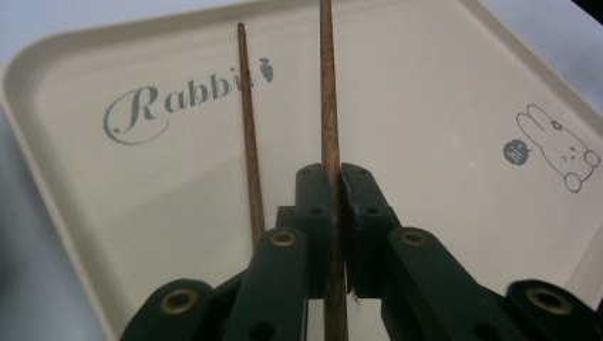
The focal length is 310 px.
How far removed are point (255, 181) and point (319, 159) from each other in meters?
0.040

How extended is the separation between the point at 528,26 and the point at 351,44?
249 mm

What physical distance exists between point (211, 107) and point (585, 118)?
0.318m

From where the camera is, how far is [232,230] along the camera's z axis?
0.461 feet

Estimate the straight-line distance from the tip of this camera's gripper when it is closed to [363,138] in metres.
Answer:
0.085

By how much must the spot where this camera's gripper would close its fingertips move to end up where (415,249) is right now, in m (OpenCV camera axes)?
(0.016, 0.010, -0.046)

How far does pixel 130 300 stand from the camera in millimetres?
116

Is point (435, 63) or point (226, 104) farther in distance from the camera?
point (435, 63)

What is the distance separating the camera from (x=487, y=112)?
0.784 ft

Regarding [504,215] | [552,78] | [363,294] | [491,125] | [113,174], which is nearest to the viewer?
[363,294]

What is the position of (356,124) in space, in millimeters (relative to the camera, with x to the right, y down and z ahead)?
(34, -29, 193)

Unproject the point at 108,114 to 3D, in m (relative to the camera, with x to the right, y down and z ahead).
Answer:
(-0.094, -0.027, 0.149)

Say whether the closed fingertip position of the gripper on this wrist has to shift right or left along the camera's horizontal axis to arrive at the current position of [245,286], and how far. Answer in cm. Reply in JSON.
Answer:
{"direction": "left", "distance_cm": 2.0}

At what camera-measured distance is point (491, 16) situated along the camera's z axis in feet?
0.982

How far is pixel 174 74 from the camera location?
171mm

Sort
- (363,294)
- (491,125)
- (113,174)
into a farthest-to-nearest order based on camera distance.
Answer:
(491,125) > (113,174) > (363,294)

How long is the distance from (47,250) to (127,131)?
60mm

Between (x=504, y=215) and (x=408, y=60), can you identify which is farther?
(x=408, y=60)

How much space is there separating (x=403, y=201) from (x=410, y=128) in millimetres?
56

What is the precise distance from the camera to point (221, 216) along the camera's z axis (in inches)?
5.59

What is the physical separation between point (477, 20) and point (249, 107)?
0.872ft

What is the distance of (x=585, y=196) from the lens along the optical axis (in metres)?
0.226

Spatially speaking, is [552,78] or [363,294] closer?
[363,294]

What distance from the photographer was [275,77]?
19.1 centimetres

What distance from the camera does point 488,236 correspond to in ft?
0.599

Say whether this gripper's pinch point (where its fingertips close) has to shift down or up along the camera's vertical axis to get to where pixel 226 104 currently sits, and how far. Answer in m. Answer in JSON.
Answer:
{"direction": "up", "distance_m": 0.044}

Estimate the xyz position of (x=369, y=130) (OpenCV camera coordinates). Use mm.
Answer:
(42, -26, 194)
